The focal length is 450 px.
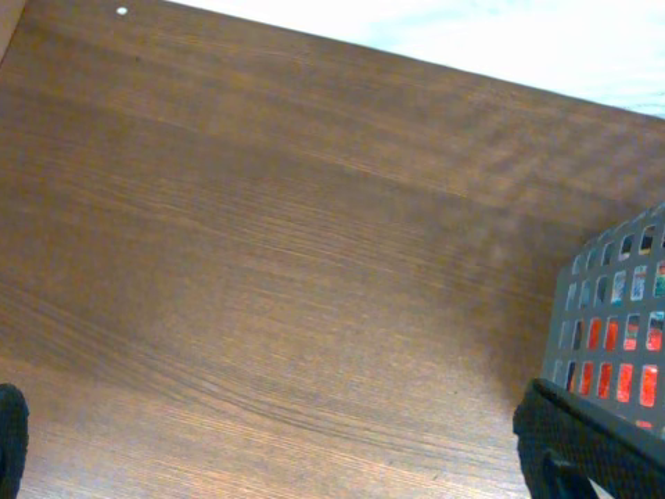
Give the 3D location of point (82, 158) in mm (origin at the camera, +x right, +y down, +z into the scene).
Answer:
(-269, -98, 460)

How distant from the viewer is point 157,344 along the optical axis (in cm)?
43.0

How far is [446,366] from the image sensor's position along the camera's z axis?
0.45 m

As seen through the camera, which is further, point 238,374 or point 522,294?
point 522,294

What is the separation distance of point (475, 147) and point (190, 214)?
0.32 meters

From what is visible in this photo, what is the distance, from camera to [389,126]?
1.639 feet

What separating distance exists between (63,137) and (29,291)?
0.17 meters

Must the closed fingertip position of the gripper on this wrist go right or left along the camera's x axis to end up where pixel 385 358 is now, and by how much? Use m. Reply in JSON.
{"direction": "right", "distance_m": 0.061}

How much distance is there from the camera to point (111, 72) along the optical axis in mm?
482

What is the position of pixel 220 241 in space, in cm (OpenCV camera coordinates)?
(-11.6, -0.8, 45.7)

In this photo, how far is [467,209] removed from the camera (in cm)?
48.9

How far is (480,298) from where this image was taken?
1.545 ft

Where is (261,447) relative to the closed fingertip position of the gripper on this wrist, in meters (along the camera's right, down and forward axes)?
(-0.059, 0.154, 0.327)

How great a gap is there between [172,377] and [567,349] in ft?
1.20

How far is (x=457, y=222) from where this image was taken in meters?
0.48

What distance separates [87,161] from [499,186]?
1.448 ft

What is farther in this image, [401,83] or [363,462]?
[401,83]

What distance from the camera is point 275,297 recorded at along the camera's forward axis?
45.1cm

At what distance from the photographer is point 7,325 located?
0.42 m

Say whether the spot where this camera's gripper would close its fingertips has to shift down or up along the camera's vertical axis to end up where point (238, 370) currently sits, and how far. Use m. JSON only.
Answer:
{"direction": "down", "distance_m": 0.085}

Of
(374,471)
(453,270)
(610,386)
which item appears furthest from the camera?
(453,270)

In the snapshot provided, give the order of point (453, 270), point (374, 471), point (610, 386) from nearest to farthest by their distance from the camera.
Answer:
point (610, 386)
point (374, 471)
point (453, 270)

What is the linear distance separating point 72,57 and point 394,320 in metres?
0.46

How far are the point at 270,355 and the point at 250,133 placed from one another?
0.773ft

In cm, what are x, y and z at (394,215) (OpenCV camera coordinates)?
(6.3, -3.6, 48.0)

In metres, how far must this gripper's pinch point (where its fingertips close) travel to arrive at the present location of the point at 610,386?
0.33

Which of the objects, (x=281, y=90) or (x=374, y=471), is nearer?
(x=374, y=471)
